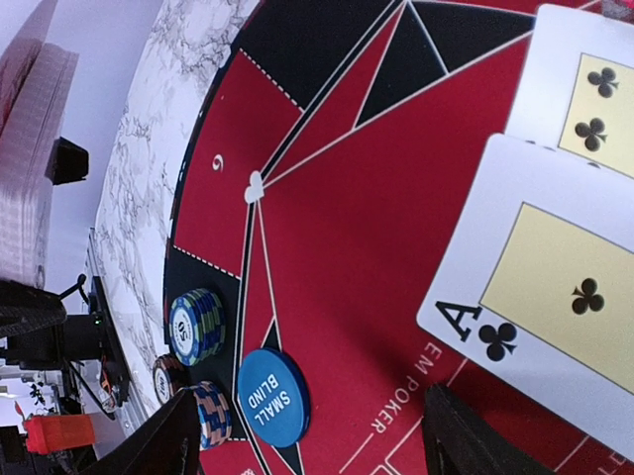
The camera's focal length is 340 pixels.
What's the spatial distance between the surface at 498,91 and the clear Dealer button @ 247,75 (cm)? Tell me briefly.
I can't see the clear Dealer button here.
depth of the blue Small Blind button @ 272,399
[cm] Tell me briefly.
Along the camera's viewing axis, the blue Small Blind button @ 272,399 is 14 centimetres out.
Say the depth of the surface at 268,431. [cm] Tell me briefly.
From the lens, the surface at 268,431 is about 14 centimetres away.
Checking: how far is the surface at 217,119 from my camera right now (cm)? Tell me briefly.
Seen from the camera, the surface at 217,119 lies at a depth of 20 centimetres.
